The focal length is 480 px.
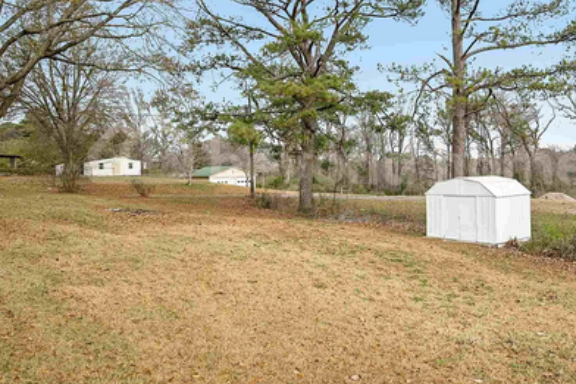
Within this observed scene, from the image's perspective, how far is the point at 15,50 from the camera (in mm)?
19854

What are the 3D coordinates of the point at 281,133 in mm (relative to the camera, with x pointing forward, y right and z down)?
(18453, -188, -2267)

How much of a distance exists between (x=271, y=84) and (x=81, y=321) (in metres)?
10.6

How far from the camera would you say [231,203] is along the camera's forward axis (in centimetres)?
2027

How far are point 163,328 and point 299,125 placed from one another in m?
12.7

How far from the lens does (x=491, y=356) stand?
4.54 meters

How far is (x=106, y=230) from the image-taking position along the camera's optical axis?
9445mm

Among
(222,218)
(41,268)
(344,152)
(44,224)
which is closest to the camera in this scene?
(41,268)

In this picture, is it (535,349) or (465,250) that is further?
(465,250)

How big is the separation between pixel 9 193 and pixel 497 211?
13.4 meters

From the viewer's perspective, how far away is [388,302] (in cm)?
623

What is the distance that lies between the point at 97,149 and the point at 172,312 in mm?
47567

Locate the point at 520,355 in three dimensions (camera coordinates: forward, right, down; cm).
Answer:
(458, 228, 159)

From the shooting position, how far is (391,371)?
4.27 metres

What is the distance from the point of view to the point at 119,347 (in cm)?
453

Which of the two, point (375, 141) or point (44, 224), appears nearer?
point (44, 224)

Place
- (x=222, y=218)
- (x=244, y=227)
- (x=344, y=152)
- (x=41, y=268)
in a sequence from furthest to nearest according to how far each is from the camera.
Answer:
(x=344, y=152)
(x=222, y=218)
(x=244, y=227)
(x=41, y=268)

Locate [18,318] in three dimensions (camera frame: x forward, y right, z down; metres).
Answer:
(4.88, -2.41, 1.13)

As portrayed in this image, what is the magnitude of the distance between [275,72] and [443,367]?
13.9 metres

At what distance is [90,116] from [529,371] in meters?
24.1

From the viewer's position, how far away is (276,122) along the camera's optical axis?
15685mm

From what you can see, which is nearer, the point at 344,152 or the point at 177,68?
the point at 177,68

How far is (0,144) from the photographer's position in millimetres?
37302
